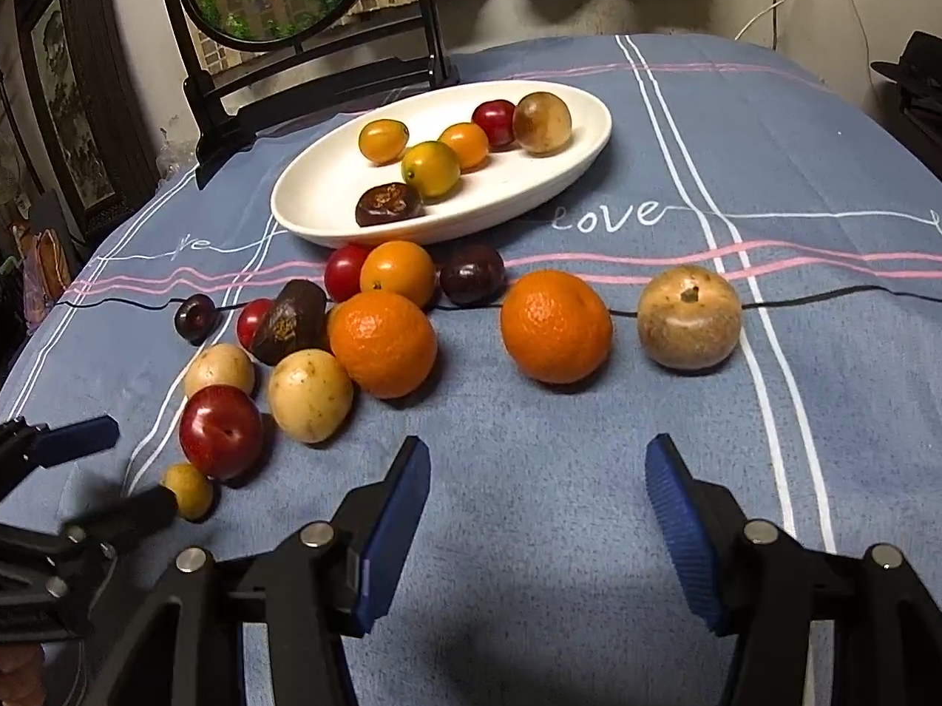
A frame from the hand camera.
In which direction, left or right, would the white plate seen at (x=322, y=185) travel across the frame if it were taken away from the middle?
left
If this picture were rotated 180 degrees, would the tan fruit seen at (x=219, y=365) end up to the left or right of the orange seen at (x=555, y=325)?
right
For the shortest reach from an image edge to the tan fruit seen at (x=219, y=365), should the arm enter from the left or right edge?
left
